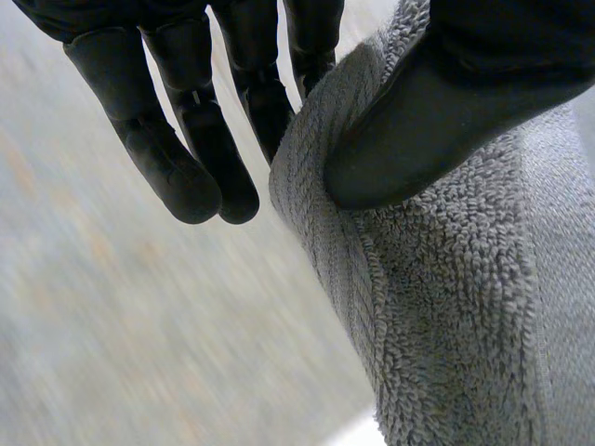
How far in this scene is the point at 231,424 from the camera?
1.764ft

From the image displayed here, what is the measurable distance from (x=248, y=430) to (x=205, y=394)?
8.6cm

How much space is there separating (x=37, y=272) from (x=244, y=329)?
11.74 inches

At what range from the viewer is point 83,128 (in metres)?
0.542

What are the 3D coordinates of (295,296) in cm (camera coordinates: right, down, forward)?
(-0.5, 11.7, 60.1)

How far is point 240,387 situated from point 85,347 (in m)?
0.225

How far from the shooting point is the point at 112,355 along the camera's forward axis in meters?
0.507

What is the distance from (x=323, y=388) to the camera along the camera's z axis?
1.931ft

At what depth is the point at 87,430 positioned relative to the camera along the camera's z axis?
1.585ft

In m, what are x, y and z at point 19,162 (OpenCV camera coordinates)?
(-0.393, -0.090, 0.510)

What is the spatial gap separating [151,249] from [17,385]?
23.6 centimetres

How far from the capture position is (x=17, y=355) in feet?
1.554

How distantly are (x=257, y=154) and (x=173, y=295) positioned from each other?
26.7 cm

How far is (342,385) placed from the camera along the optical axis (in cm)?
60.0

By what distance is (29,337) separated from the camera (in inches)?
18.92

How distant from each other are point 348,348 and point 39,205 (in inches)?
20.40

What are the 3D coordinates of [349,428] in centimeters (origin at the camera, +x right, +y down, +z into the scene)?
(8.2, 33.0, 58.9)

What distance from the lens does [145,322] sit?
52.6cm
